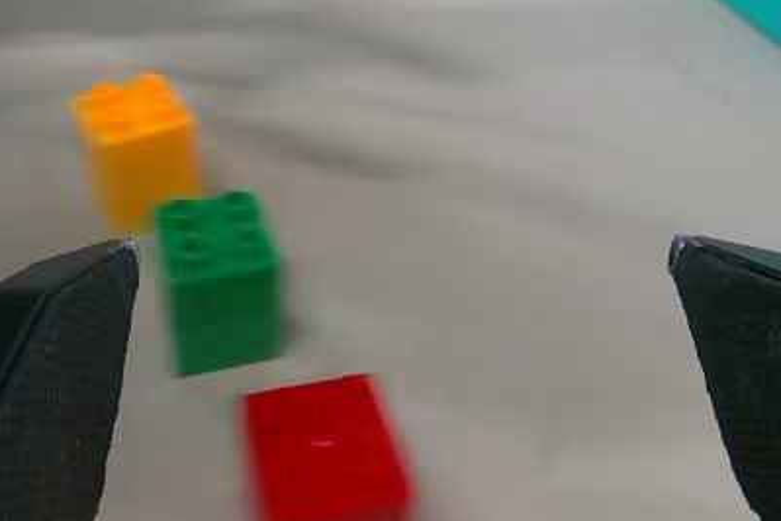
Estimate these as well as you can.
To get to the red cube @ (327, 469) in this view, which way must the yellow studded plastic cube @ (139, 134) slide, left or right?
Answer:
Right.
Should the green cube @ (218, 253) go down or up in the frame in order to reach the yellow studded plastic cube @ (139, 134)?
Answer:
Up.
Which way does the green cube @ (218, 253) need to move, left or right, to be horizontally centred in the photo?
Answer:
Right.
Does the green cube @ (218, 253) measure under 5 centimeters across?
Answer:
Yes.
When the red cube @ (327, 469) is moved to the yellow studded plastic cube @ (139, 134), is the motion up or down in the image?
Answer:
Up.
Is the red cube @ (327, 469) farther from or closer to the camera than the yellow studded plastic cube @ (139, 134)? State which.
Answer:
Closer.
